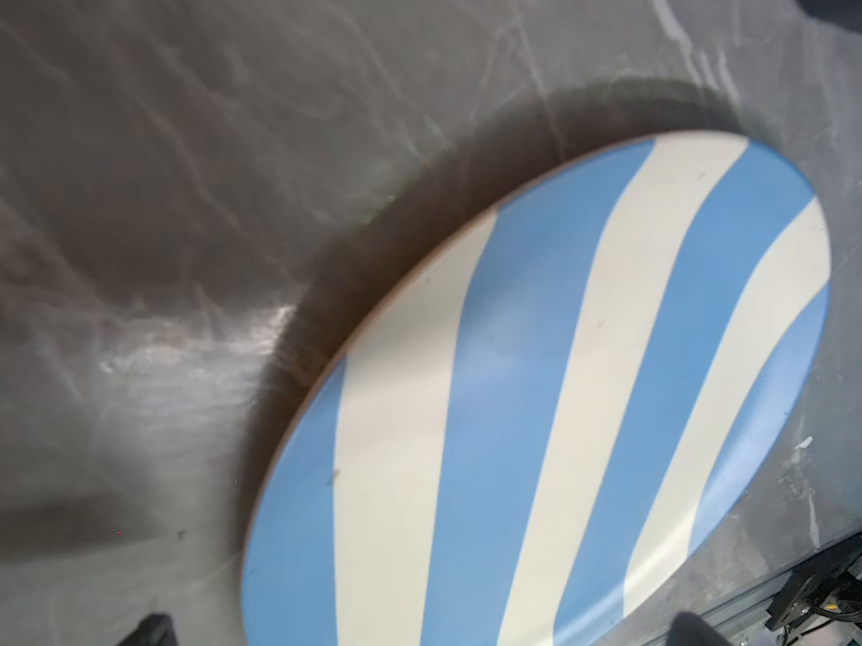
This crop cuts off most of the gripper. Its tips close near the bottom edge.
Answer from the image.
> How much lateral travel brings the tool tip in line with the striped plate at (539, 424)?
About 31mm to the right, I think.
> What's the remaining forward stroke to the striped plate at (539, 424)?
55mm in the pointing direction.
